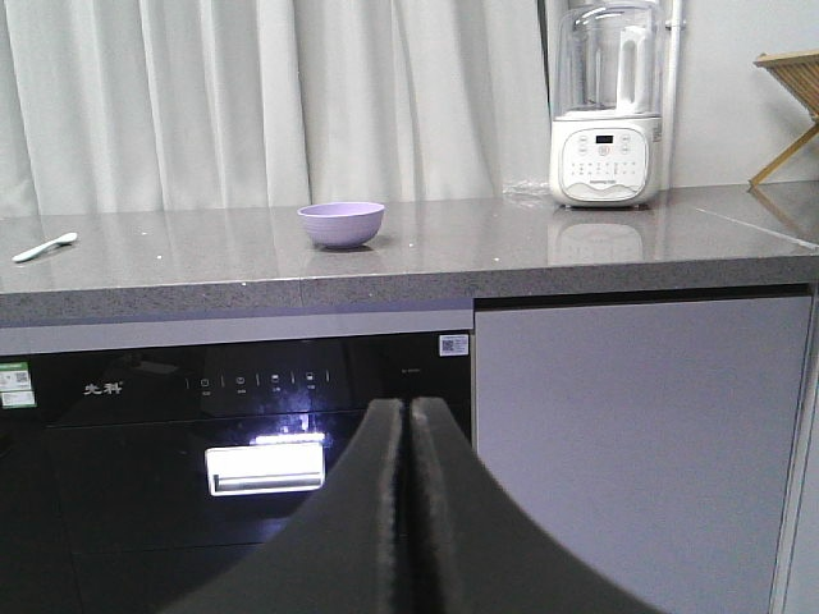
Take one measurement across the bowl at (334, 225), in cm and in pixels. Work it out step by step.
Physical size ≈ 11.1 cm
Opposite edges: (303, 225), (379, 225)
Apparent size = 379 - 303 = 76 px
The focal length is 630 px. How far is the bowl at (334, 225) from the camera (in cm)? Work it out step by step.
Distance = focal length × physical size / apparent size = 630 × 11.1 / 76 = 92.0 cm
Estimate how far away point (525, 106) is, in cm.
138.6
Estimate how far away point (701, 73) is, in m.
1.363
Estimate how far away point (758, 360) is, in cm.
87.7
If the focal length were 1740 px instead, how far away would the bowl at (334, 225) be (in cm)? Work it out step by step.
Distance = focal length × physical size / apparent size = 1740 × 11.1 / 76 = 254.1 cm
